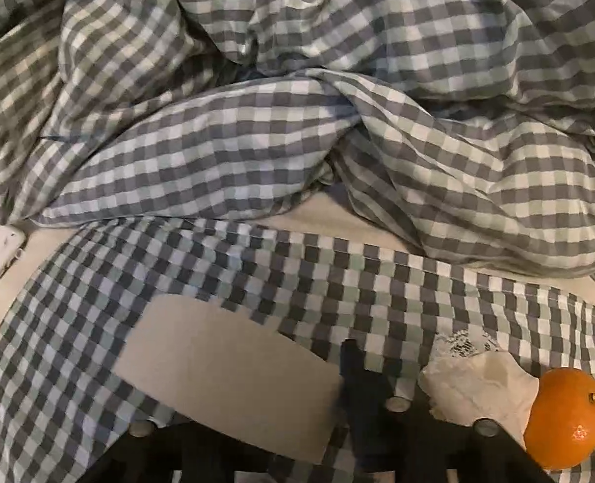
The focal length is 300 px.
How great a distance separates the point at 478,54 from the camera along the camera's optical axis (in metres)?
0.12

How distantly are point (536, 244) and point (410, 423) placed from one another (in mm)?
148

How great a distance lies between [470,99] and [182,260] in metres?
0.21

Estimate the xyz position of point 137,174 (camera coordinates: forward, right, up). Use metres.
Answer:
(0.185, -0.110, 0.048)

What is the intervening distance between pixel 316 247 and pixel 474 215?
9.6 centimetres

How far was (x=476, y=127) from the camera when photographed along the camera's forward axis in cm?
16.5

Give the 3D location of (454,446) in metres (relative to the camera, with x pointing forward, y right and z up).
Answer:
(0.056, 0.040, -0.051)

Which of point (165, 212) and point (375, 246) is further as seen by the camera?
point (165, 212)

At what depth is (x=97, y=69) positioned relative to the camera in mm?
152

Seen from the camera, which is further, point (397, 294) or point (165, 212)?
point (165, 212)

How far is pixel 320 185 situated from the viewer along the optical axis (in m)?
0.23

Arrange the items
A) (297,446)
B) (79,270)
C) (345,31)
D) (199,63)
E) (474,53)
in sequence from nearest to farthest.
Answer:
(297,446) → (474,53) → (345,31) → (79,270) → (199,63)

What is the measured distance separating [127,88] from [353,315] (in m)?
0.22

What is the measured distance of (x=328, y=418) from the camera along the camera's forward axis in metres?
0.07

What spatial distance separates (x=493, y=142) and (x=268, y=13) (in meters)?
0.17

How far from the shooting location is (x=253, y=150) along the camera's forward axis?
6.90 inches

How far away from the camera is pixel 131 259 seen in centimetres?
18.2

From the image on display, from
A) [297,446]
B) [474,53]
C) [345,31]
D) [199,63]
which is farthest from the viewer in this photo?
[199,63]

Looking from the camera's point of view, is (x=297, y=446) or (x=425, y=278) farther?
(x=425, y=278)

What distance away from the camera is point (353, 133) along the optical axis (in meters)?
0.17

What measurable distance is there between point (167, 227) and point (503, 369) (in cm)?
21.2

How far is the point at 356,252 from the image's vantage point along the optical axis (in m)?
0.18

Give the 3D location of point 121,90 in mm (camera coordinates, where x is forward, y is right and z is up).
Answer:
(174, -128, 113)
